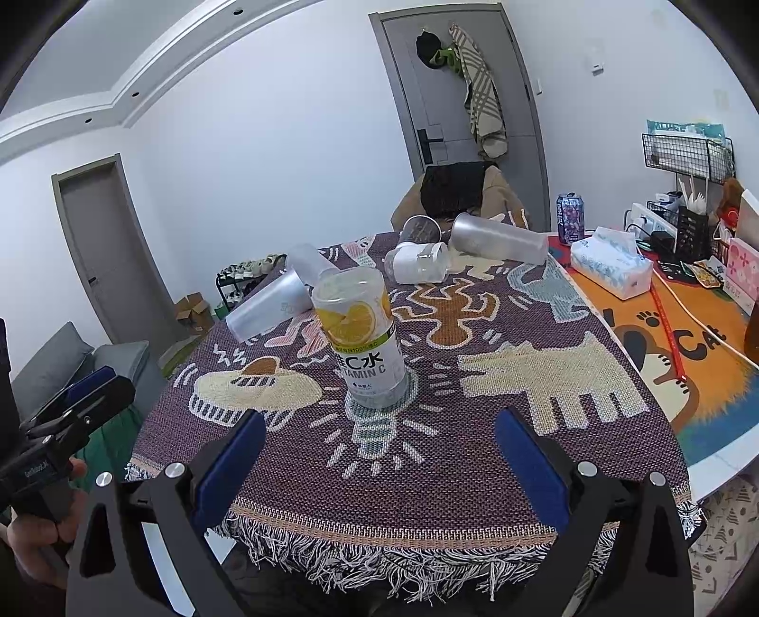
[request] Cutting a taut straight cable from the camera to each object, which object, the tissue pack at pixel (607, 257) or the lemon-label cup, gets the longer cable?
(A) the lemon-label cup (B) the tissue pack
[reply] B
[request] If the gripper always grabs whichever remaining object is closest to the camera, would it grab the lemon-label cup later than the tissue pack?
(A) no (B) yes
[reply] A
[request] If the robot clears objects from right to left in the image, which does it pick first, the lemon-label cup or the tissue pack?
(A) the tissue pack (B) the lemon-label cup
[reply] A
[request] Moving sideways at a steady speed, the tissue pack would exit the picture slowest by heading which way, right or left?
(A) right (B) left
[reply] B
